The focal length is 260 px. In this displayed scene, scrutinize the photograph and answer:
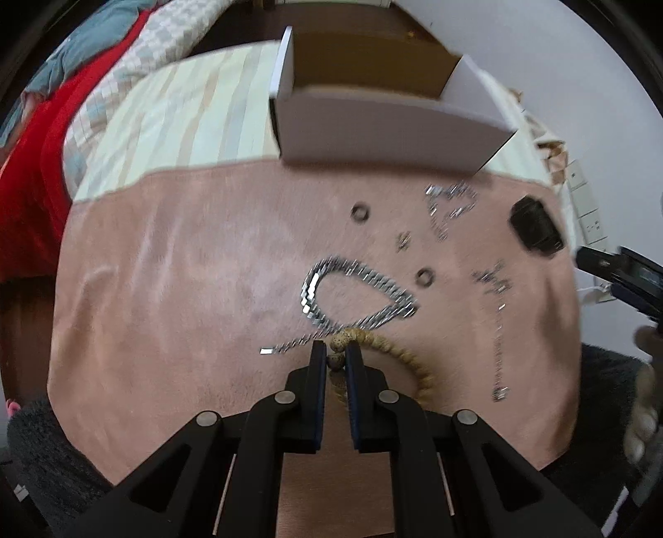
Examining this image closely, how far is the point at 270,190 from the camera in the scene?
0.598 feet

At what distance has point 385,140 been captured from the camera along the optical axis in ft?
0.55

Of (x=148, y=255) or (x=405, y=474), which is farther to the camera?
(x=148, y=255)

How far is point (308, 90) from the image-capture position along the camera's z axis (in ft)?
0.67

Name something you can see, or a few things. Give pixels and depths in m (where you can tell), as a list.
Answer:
- black band [535, 228]
- open cardboard box [373, 108]: 0.134 m
- red blanket [33, 157]
- thin silver chain [450, 203]
- pink mat [166, 290]: 0.159 m
- wooden bead bracelet [408, 360]

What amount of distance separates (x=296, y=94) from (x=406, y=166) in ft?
0.38

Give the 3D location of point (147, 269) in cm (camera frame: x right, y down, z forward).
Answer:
(-14.5, -0.9, 16.0)

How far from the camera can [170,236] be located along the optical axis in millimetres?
167

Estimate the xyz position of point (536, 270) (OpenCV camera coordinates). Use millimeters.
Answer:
(201, -11, 193)

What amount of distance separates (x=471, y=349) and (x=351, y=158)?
17.9 cm

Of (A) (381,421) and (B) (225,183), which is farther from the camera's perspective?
(B) (225,183)

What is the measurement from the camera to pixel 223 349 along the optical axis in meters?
0.16

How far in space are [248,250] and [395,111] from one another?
13.9 centimetres

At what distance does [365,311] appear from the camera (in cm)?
17.1

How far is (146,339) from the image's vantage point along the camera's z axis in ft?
0.49

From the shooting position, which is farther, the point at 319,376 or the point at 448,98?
the point at 448,98

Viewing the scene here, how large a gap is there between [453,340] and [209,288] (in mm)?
181

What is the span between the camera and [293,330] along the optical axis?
0.539ft
